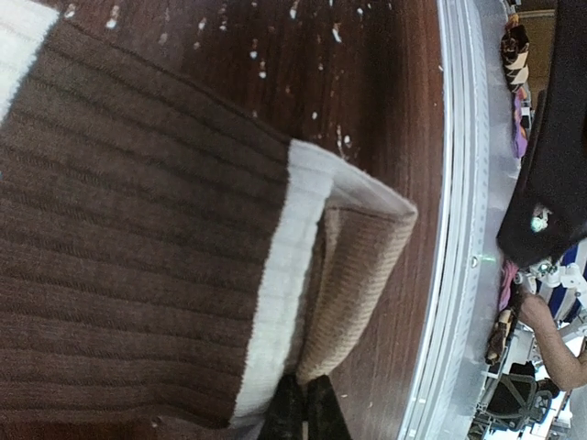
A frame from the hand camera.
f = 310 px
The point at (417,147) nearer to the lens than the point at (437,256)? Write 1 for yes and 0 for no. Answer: 1
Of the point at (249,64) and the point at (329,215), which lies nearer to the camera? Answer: the point at (249,64)
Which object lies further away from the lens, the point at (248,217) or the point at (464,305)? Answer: the point at (464,305)
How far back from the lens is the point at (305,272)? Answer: 93 mm
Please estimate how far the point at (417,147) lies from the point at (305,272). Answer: 97 mm
